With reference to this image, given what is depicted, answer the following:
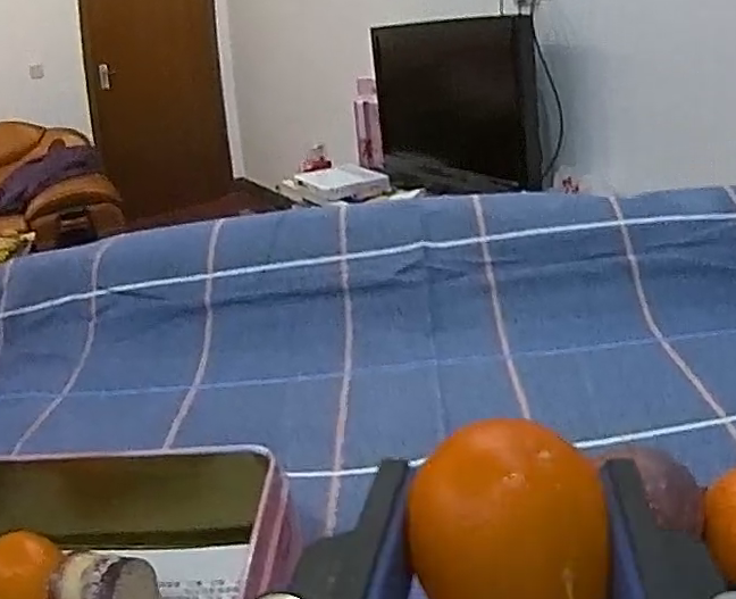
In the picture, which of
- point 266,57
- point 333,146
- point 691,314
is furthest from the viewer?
point 266,57

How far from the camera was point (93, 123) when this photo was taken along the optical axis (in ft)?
13.173

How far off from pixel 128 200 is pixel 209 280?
4117 millimetres

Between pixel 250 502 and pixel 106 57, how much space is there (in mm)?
4321

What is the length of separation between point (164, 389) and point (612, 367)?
25.1 cm

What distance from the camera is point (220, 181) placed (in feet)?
14.867

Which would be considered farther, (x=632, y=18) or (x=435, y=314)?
(x=632, y=18)

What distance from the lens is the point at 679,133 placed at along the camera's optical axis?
52.89 inches

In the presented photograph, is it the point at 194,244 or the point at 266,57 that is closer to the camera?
the point at 194,244

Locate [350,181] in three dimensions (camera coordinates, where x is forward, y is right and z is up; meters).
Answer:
(2.232, -0.062, 0.380)

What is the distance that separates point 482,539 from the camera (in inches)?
3.68

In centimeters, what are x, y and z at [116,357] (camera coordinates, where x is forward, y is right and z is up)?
(42.4, -16.3, -3.6)

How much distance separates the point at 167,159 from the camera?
4.309 metres

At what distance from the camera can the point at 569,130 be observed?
1667 millimetres

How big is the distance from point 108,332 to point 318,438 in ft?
0.645

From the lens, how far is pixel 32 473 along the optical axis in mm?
251

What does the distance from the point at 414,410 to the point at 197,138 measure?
4333 millimetres

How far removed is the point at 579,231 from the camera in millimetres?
417

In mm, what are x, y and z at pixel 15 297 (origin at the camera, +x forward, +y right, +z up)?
(474, -267, 2)

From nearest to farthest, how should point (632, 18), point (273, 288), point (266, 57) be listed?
point (273, 288) → point (632, 18) → point (266, 57)

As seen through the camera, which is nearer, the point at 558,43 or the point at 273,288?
the point at 273,288

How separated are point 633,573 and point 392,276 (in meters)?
0.346

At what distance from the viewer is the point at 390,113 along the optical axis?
214.8 centimetres
